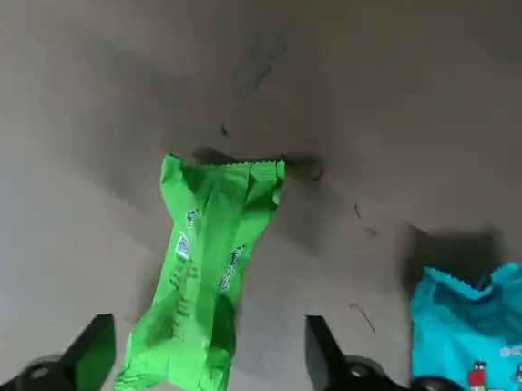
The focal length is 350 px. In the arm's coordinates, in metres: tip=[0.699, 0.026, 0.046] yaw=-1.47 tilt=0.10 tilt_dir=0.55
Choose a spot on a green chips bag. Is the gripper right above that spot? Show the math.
Green chips bag: at (221, 205)
Where the gripper would land: (212, 321)
Gap right in the picture ≈ 0.004 m
Gap up in the picture ≈ 0.051 m
Picture right, in the arm's axes = (cos(yaw), sin(yaw)) = (cos(-1.47), sin(-1.47)) = (0.101, -0.995)
Picture up, in the arm's axes = (-sin(yaw), cos(yaw)) = (0.995, 0.101)
Move = gap right · picture right + gap up · picture up = 0.004 · (0.101, -0.995) + 0.051 · (0.995, 0.101) = (0.051, 0.001) m
Target = tip + move = (0.699, 0.026) + (0.051, 0.001) = (0.750, 0.027) m
Distance to move = √(0.051² + 0.001²) = 0.051 m
Lined up (within 0.02 m)? 0.051 ≥ 0.02, so no
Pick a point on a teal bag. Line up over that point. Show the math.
Teal bag: at (465, 327)
Where the gripper would land: (212, 321)
Gap right in the picture ≈ 0.115 m
Gap up in the picture ≈ -0.007 m
Picture right, in the arm's axes = (cos(yaw), sin(yaw)) = (cos(-1.47), sin(-1.47)) = (0.101, -0.995)
Picture up, in the arm's axes = (-sin(yaw), cos(yaw)) = (0.995, 0.101)
Move = gap right · picture right + gap up · picture up = 0.115 · (0.101, -0.995) + (-0.007) · (0.995, 0.101) = (0.005, -0.115) m
Target = tip + move = (0.699, 0.026) + (0.005, -0.115) = (0.704, -0.089) m
Distance to move = √(0.005² + (-0.115)²) = 0.115 m
Lined up to begin with (within 0.02 m)? 0.115 ≥ 0.02, so no
